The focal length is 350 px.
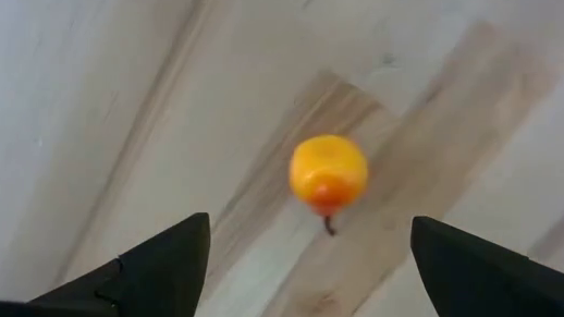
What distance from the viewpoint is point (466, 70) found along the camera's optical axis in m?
0.142

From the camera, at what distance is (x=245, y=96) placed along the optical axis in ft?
0.498

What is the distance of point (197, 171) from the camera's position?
0.533 ft

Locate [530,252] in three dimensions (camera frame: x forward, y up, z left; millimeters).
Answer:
(161, -43, -115)

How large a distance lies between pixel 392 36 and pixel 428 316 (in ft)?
0.442

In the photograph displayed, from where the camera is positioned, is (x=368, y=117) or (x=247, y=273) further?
(x=247, y=273)

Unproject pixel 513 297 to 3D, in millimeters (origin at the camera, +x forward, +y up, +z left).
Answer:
(66, -27, -44)

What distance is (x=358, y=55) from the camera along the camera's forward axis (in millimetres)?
144

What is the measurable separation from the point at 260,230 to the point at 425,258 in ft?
0.284

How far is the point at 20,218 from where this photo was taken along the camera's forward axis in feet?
0.579

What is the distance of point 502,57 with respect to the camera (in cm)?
14.0

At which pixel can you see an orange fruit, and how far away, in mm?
[329,173], 126 mm

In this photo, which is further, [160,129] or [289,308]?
[289,308]

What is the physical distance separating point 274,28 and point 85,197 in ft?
0.395

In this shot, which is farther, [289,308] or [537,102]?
[289,308]

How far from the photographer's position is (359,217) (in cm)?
16.2

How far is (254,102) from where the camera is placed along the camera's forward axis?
152 millimetres

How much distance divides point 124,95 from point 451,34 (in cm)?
13.9
